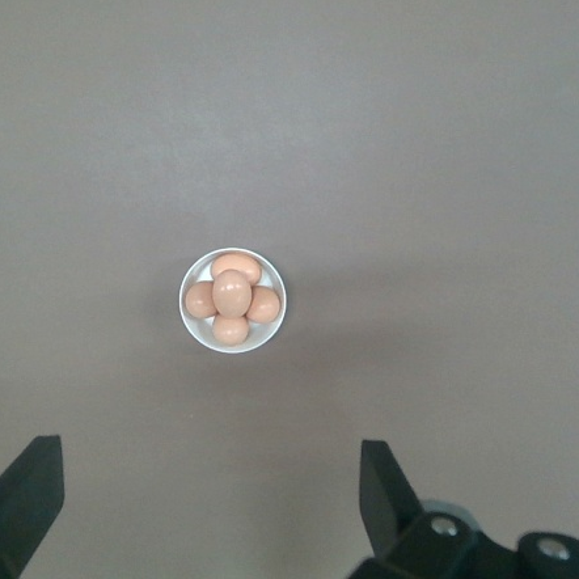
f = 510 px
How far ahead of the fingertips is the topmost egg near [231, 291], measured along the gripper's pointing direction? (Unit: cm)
roughly 38.6 centimetres
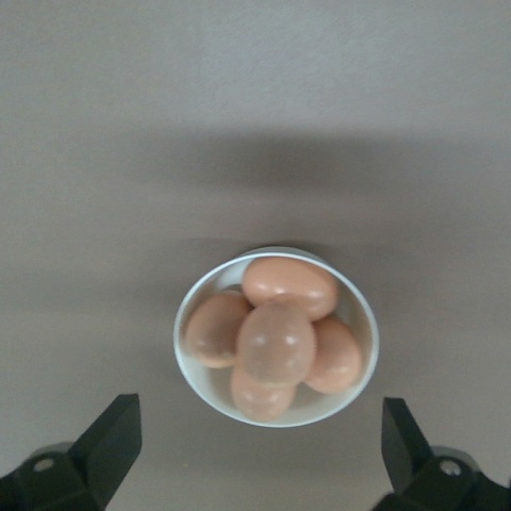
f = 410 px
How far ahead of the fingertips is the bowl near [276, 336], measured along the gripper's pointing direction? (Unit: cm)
roughly 5.1 centimetres
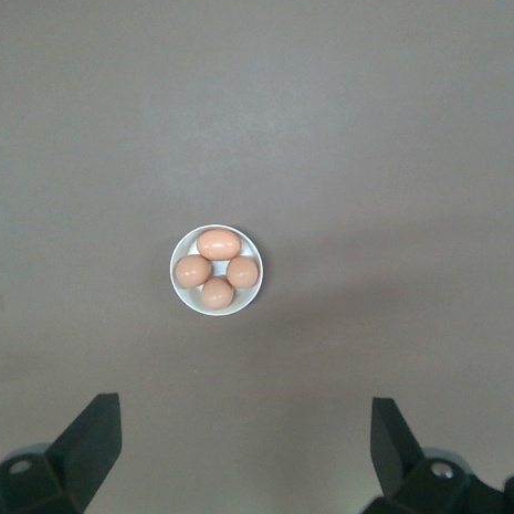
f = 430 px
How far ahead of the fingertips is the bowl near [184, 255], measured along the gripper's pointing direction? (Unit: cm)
roughly 41.2 centimetres
